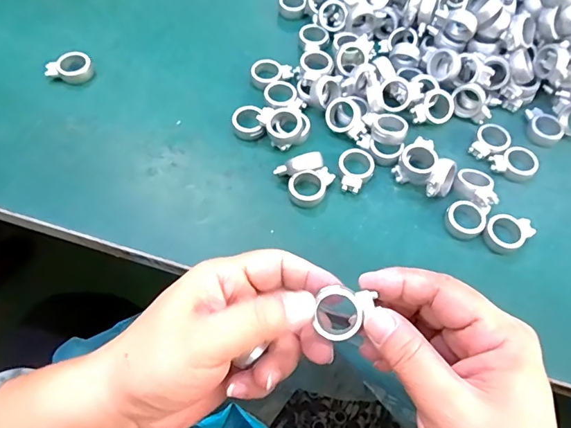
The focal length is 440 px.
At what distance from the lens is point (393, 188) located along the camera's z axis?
1.030 ft

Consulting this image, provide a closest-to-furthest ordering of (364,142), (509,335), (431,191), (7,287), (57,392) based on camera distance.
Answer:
(509,335) < (57,392) < (431,191) < (364,142) < (7,287)

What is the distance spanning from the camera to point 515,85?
33.6 centimetres

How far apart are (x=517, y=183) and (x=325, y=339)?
0.196m

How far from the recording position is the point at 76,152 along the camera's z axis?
1.082 feet

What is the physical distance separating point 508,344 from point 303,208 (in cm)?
16.0

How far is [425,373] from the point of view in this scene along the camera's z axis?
18.8 cm

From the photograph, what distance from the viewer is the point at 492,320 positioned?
0.189 meters

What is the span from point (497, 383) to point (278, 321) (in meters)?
0.096

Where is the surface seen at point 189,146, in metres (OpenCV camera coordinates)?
(-0.071, -0.050, 0.334)

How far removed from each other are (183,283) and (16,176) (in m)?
0.176

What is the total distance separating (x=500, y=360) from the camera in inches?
7.16

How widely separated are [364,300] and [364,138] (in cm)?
15.1

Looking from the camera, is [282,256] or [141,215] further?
[141,215]

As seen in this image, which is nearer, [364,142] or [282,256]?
[282,256]

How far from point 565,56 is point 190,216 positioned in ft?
0.990

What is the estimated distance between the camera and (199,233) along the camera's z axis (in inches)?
11.81

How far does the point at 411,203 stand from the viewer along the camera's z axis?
30.9cm

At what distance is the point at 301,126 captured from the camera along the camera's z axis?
12.61 inches

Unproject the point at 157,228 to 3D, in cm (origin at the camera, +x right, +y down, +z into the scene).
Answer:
(-8.5, 1.0, 30.2)

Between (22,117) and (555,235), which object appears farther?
(22,117)

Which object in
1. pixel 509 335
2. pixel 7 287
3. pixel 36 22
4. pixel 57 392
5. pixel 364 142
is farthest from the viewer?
pixel 7 287

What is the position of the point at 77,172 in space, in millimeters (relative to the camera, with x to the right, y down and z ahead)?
(-146, -29, 321)
